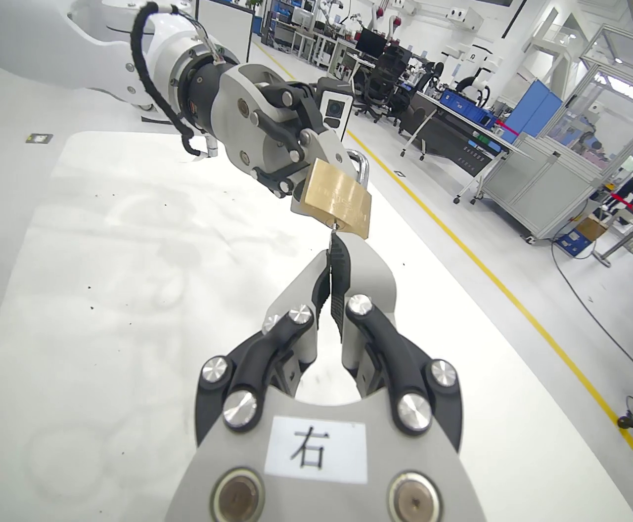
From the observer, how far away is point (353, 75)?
4402 millimetres

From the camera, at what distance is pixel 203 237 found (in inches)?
12.90

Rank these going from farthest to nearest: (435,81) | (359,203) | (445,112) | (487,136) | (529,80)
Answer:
(529,80) → (435,81) → (445,112) → (487,136) → (359,203)

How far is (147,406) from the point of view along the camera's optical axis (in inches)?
7.34

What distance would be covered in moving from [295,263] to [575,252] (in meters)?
3.964

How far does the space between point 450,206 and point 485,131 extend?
0.855m

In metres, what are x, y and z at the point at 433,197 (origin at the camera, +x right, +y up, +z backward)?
(1.267, 0.590, -2.585)

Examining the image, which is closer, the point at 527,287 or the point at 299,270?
the point at 299,270

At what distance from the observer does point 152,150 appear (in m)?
0.437

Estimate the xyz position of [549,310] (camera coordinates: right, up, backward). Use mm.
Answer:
(1832, -476, -1762)

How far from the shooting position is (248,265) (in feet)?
1.039

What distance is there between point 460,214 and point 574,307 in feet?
4.195

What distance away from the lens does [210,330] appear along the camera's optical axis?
244 mm

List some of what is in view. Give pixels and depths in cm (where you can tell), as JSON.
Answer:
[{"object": "brass padlock", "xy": [338, 196], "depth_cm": 14.0}, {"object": "keyhole", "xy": [336, 225]}]

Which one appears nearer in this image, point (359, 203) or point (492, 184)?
point (359, 203)

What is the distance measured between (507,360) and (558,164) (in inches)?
121.74

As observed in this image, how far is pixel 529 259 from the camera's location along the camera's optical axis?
88.59 inches

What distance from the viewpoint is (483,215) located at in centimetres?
264.3
